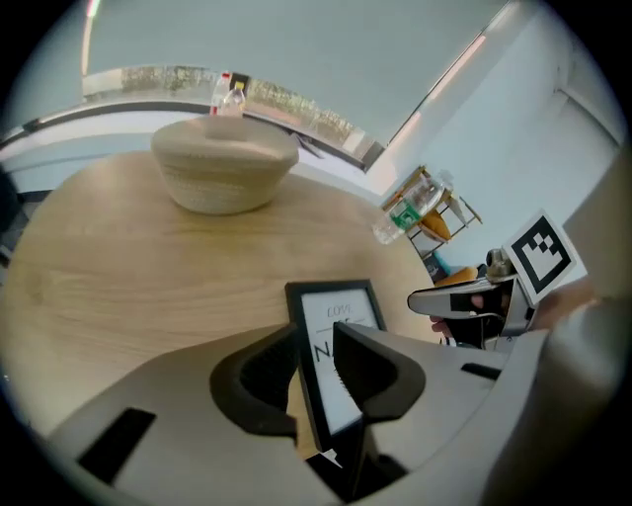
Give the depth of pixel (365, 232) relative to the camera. 37.0 centimetres.
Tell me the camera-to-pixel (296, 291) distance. 18.1 centimetres.
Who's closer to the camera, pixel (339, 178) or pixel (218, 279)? Pixel (218, 279).
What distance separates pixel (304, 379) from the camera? 12.6 centimetres.
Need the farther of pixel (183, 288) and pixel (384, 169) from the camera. Pixel (384, 169).
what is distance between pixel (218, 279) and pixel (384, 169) 123.1 centimetres.
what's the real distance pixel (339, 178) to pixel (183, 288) 81.2 centimetres.
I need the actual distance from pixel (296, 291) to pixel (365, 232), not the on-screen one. 26.1 centimetres.
